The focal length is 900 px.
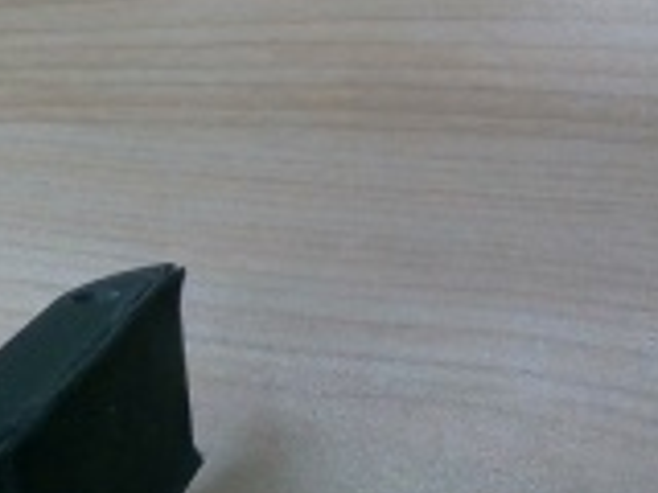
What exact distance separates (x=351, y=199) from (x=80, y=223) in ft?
0.13

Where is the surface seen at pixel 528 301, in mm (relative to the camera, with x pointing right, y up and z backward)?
(26, -7, -115)

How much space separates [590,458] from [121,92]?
9.1 centimetres

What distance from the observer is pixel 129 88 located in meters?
0.15

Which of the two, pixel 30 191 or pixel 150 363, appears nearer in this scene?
pixel 150 363

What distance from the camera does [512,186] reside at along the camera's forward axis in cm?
12.4

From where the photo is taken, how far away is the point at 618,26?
0.14 metres

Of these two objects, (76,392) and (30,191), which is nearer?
(76,392)

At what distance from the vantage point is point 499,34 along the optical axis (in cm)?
13.9

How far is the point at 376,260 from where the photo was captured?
122 mm

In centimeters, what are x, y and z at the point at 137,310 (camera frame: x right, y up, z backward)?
(-1.7, -0.6, -8.4)

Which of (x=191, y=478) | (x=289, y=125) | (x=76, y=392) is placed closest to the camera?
(x=76, y=392)

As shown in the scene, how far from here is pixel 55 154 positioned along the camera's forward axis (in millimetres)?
142

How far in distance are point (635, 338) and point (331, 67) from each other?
0.06 meters

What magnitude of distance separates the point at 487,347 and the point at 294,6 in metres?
0.07

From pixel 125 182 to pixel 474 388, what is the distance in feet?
0.20

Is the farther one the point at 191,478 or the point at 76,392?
the point at 191,478

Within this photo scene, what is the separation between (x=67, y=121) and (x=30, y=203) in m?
0.01

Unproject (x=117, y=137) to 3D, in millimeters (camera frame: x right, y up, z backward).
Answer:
(-31, 16, -142)

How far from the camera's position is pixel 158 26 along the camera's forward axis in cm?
15.2

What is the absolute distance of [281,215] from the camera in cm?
12.9

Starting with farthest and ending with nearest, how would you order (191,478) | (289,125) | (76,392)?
(289,125) > (191,478) > (76,392)

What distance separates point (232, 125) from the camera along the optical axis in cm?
13.9
